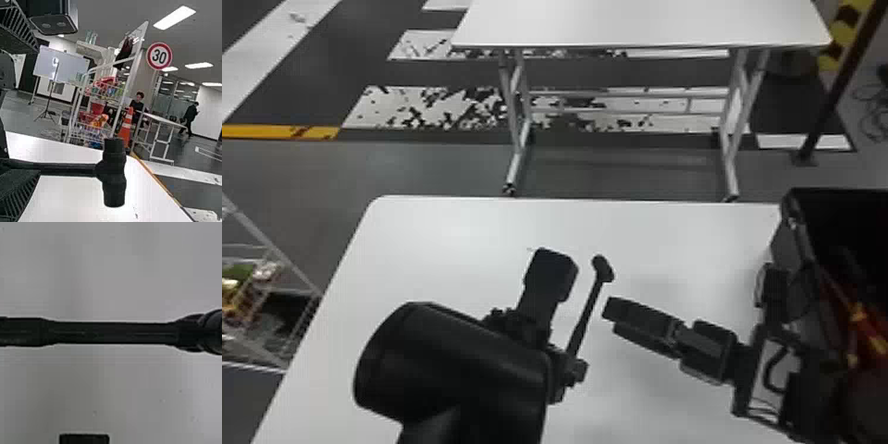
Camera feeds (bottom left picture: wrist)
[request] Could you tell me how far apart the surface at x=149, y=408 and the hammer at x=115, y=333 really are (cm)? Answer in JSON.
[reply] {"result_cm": 19.1}
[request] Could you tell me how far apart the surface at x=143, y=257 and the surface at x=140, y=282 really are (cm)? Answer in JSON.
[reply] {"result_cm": 2.6}
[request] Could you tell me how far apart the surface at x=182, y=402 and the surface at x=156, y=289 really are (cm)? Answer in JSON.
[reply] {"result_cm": 13.5}
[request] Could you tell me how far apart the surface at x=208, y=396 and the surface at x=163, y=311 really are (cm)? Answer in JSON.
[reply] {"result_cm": 12.1}
